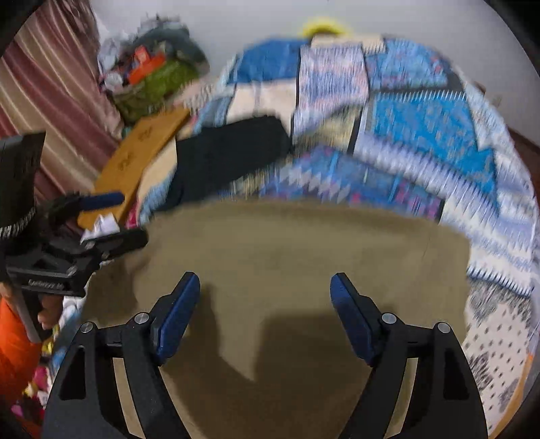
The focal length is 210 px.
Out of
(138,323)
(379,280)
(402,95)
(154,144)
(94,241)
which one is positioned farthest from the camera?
(154,144)

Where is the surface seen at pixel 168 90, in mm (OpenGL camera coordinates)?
(-648, 908, -1098)

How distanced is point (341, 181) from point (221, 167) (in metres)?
0.227

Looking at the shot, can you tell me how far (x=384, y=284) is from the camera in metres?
0.118

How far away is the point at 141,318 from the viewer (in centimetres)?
6.7

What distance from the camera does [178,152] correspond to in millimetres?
424

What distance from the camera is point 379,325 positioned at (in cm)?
6.5

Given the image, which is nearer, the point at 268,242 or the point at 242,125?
the point at 268,242

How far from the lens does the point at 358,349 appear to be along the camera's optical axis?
66mm

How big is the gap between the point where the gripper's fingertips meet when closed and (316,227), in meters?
0.052

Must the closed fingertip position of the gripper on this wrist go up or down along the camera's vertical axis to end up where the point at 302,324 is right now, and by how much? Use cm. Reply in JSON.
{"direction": "down", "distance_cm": 2.0}

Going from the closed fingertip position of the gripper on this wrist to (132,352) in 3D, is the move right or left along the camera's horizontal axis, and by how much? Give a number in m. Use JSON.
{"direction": "left", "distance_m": 0.044}

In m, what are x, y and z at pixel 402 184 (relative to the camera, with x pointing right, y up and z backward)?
(0.137, 0.039, -0.172)

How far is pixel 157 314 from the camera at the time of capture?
7.1cm

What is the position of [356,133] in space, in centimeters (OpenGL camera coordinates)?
(9.7, 9.4, -18.9)

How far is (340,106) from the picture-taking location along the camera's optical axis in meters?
0.286

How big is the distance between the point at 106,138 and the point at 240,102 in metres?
1.411

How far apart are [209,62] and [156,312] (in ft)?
5.628

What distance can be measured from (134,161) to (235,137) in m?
0.376

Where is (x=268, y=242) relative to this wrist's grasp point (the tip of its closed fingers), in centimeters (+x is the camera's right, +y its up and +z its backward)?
(0.2, 2.4, -1.1)

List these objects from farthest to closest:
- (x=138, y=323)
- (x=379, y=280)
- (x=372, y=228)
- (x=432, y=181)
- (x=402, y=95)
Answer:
(x=402, y=95) → (x=432, y=181) → (x=372, y=228) → (x=379, y=280) → (x=138, y=323)

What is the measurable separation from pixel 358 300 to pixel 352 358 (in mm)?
44

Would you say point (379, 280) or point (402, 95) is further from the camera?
point (402, 95)

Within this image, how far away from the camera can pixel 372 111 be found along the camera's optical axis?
202 mm

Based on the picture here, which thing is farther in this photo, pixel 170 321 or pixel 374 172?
pixel 374 172

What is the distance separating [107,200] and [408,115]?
378 millimetres

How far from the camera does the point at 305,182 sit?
0.617 ft
